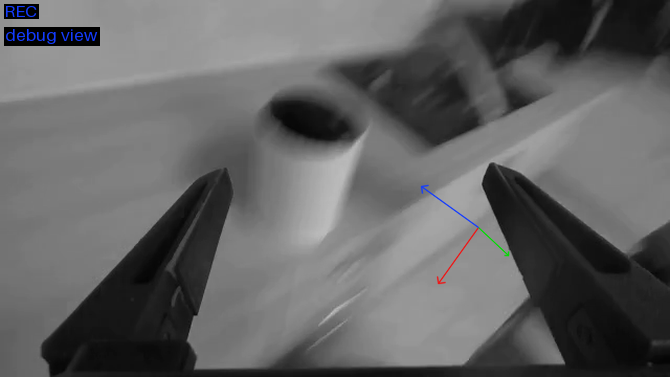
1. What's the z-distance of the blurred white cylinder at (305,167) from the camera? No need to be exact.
around 43 cm
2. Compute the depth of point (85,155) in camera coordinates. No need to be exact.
around 58 cm
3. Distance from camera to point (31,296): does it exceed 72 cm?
no
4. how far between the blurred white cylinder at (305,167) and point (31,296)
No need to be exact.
around 38 cm
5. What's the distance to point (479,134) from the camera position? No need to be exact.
around 96 cm
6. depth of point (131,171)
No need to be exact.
around 59 cm
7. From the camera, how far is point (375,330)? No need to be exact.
around 132 cm
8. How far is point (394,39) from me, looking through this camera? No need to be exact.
around 133 cm
